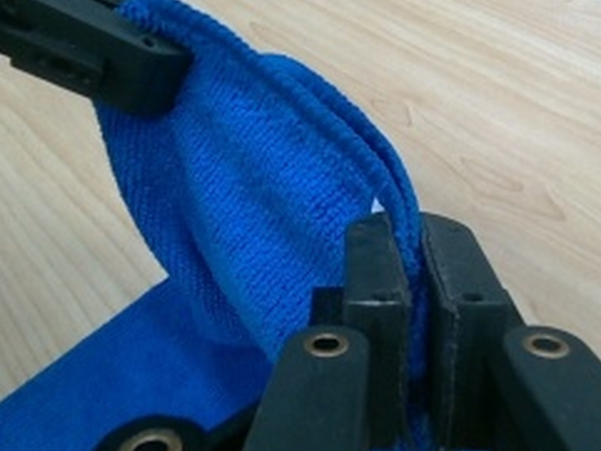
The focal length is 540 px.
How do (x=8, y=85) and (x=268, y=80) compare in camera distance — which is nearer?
(x=268, y=80)

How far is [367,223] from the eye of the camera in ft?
0.313

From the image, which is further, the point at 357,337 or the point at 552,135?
the point at 552,135

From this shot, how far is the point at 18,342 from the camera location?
0.250 metres

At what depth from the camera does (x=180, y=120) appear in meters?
0.147

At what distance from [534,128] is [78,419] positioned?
259 mm

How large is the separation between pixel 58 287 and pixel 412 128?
0.651 feet

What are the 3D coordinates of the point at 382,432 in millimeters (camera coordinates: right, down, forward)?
(12, 29, 75)

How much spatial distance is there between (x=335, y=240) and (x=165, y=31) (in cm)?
7.5

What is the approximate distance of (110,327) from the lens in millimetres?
242

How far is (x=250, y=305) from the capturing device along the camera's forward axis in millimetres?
119

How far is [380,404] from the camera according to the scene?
0.246ft

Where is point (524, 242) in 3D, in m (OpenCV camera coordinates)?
(0.105, 0.008, 0.243)

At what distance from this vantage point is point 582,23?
342 mm

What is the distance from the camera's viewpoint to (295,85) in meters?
0.114

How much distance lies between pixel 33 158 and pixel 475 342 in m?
0.315

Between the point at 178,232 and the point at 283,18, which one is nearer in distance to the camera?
the point at 178,232

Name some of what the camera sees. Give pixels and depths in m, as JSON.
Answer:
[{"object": "cloth", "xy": [240, 198], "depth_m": 0.124}]
